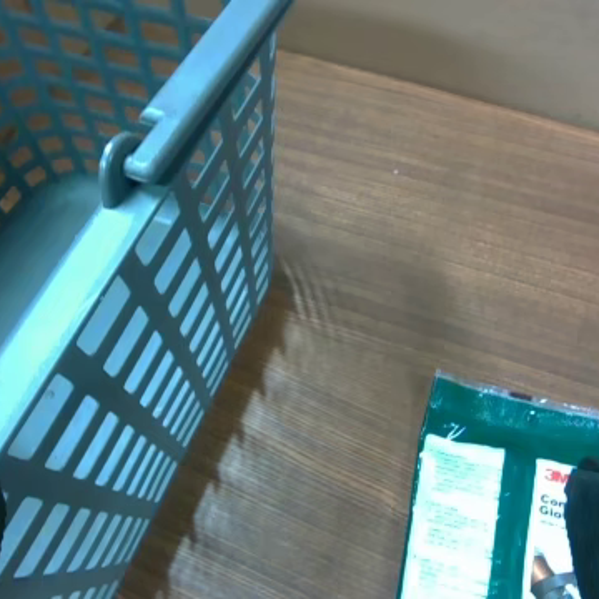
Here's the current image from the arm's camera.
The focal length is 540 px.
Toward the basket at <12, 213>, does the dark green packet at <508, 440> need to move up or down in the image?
up
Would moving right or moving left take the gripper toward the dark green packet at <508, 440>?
right
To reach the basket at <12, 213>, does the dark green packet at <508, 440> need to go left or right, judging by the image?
left
